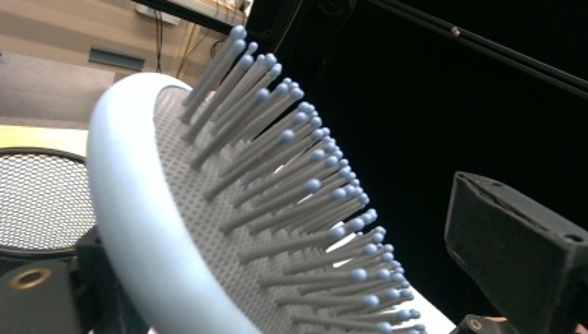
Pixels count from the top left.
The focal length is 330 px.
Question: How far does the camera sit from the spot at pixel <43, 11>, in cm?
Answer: about 106.1 cm

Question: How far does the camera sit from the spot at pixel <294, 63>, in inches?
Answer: about 56.7 in

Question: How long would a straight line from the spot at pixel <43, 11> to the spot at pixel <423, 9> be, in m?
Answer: about 1.286 m

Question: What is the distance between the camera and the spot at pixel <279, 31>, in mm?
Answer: about 1328 mm

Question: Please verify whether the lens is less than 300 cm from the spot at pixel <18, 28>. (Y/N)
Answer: Y

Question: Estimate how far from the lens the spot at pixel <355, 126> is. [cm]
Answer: about 138.4 cm

